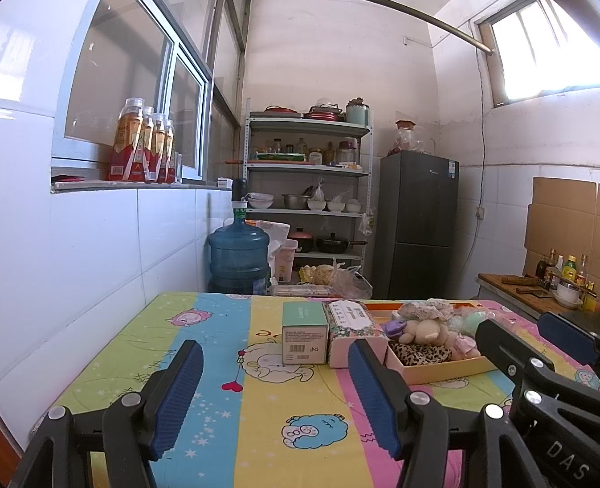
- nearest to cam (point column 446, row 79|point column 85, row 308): point column 85, row 308
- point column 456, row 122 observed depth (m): 2.1
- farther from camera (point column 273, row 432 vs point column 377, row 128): point column 377, row 128
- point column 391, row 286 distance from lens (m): 2.1
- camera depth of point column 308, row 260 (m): 2.3
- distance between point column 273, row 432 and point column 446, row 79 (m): 3.1
